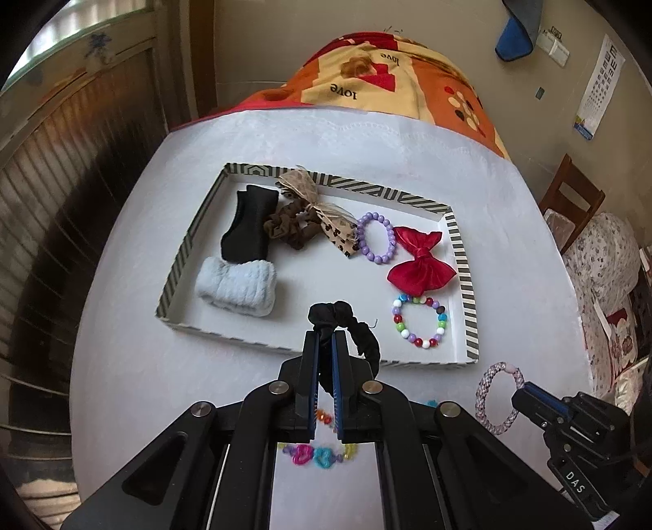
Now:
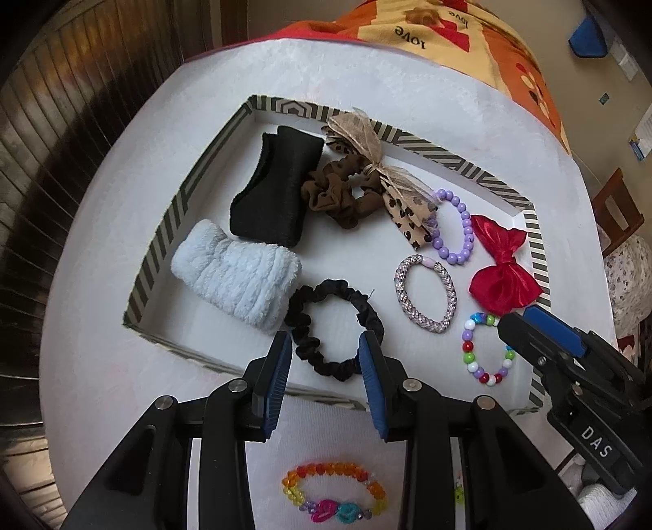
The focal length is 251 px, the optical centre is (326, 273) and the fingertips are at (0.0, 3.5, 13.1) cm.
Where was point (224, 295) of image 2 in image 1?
[237, 292]
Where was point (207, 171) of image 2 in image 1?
[203, 219]
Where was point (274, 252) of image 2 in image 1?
[258, 264]
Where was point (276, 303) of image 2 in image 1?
[267, 289]
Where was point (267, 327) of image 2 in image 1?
[266, 306]
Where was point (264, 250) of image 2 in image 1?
[252, 264]
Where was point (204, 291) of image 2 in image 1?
[224, 294]
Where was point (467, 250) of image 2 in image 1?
[390, 252]
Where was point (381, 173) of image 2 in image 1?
[316, 209]
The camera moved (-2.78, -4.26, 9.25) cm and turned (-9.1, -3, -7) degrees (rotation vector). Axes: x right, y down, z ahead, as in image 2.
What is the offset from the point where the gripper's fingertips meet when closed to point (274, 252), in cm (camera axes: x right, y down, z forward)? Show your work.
In image 1: (258, 264)
Lens distortion: small
Corrected for the turn = (258, 264) rotated by (9.1, 3, 7) degrees = (275, 216)
Disparity in y = 216 - 252 = -36 px
Pixels from centre = 216 - 273 = -57 px
Depth = (focal length · move down - pixels from centre · move ahead) / disparity = (251 · (-4.26) - (-57) · 9.25) / (-36) = (-1069.26 - (-527.25)) / (-36) = -542.01 / (-36) = 15.1 cm
Right of the camera = (x - centre x) · depth / focal length = (274 - 326) · 15.1 / 251 = -3.1 cm
Down from the camera = (y - centre y) · depth / focal length = (252 - 273) · 15.1 / 251 = -1.3 cm
Offset = (right, down, depth) - fingertips = (-3.1, -1.3, 15.1) - (0.0, 3.5, 13.1) = (-3.1, -4.8, 2.0) cm
Between the fingers? no
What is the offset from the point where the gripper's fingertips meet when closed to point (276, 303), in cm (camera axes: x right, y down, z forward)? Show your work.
In image 1: (267, 289)
Lens distortion: small
Corrected for the turn = (267, 289) rotated by (9.1, 3, 7) degrees = (281, 243)
Disparity in y = 243 - 303 = -60 px
Pixels from centre = 243 - 273 = -30 px
Depth = (focal length · move down - pixels from centre · move ahead) / disparity = (251 · (-4.26) - (-30) · 9.25) / (-60) = (-1069.26 - (-277.5)) / (-60) = -791.76 / (-60) = 13.2 cm
Right of the camera = (x - centre x) · depth / focal length = (276 - 326) · 13.2 / 251 = -2.6 cm
Down from the camera = (y - centre y) · depth / focal length = (303 - 273) · 13.2 / 251 = 1.6 cm
Offset = (right, down, depth) - fingertips = (-2.6, 1.6, 13.2) - (0.0, 3.5, 13.1) = (-2.6, -1.9, 0.1) cm
Between the fingers? maybe
